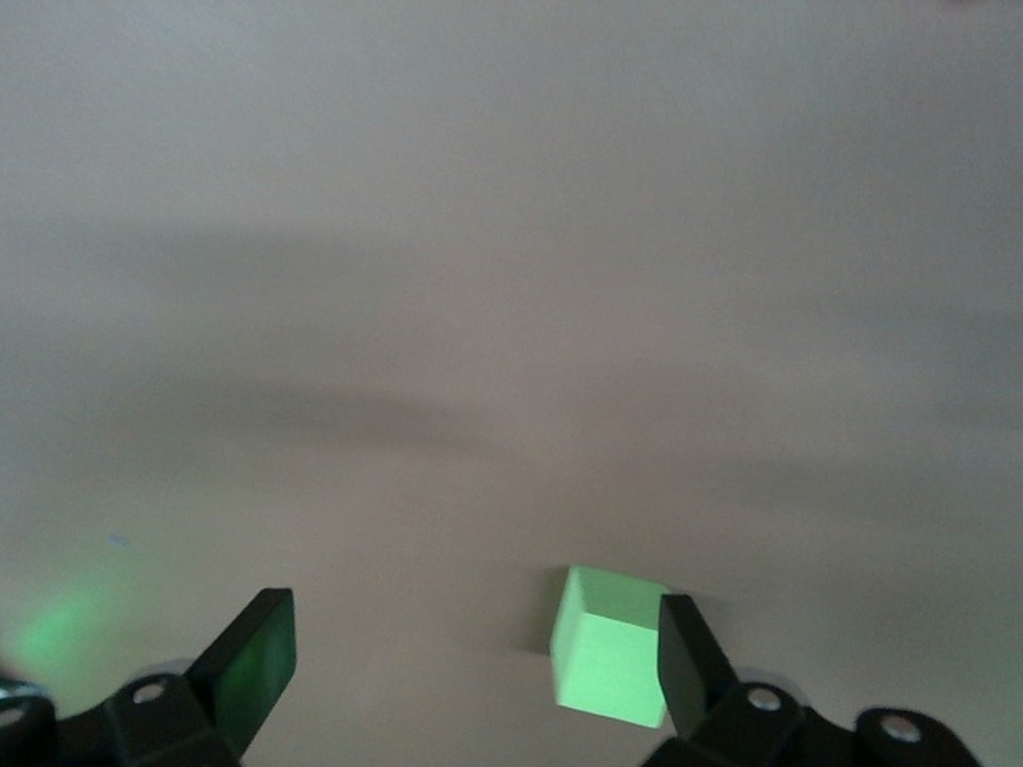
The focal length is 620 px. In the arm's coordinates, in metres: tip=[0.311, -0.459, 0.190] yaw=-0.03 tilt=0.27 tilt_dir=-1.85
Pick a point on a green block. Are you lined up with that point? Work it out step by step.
Green block: at (608, 643)
Going straight down, the gripper lands at: (521, 379)
Gap right in the picture ≈ 0.049 m
Gap up in the picture ≈ -0.131 m
Picture right, in the arm's axes = (cos(yaw), sin(yaw)) = (cos(-0.03), sin(-0.03)) = (1.000, -0.030)
Picture up, in the arm's axes = (-sin(yaw), cos(yaw)) = (0.030, 1.000)
Move = gap right * picture right + gap up * picture up = 0.049 * (1.000, -0.030) + (-0.131) * (0.030, 1.000) = (0.045, -0.132) m
New position = tip + move = (0.311, -0.459) + (0.045, -0.132) = (0.356, -0.591) m
Distance to move = sqrt(0.045^2 + (-0.132)^2) = 0.139 m
Lined up (within 0.02 m)? 0.139 >= 0.02, so no
